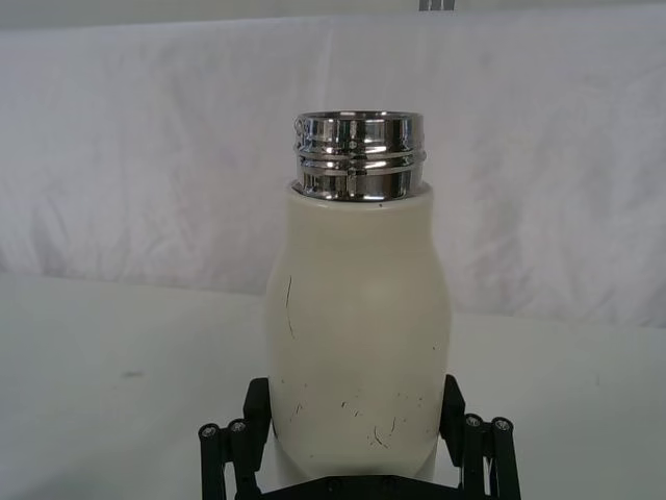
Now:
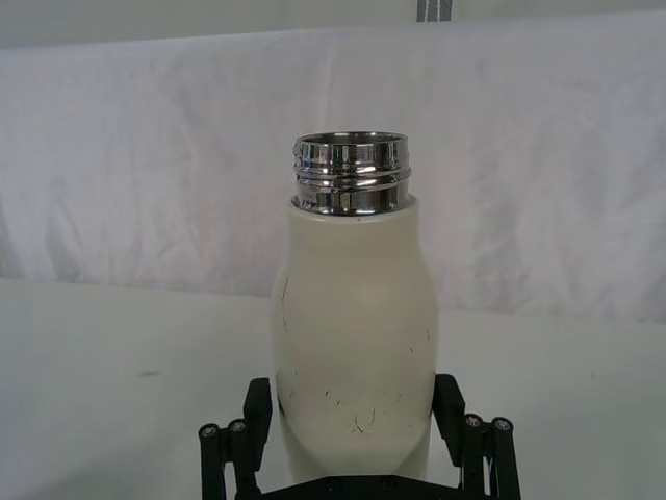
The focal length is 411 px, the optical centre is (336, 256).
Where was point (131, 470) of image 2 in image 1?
[110, 480]
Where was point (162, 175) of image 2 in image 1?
[152, 167]
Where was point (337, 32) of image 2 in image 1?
[337, 21]
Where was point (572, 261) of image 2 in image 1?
[575, 263]
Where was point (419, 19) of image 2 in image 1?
[422, 9]
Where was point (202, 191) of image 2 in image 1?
[193, 184]
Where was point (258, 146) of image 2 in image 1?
[253, 138]
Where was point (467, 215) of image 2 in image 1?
[468, 213]
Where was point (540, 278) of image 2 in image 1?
[541, 280]
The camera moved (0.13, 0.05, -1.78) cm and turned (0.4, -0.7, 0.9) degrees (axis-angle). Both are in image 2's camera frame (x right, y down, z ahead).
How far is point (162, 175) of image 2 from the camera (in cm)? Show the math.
Match in image 1: (152, 167)
Lens distortion: small
Corrected for the turn = (152, 167) rotated by (-0.4, 0.7, -0.9) degrees = (157, 173)
Disparity in x = 157 - 162 = -5 px, too small to triangulate
Depth by eye ≈ 55.7 cm
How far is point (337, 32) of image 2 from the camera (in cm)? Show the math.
Match in image 1: (337, 21)
Lens distortion: small
Corrected for the turn = (337, 21) rotated by (-0.4, 0.7, -0.9) degrees = (338, 25)
Disparity in y = 25 - 32 = -7 px, too small to triangulate
Depth by eye ≈ 45.7 cm
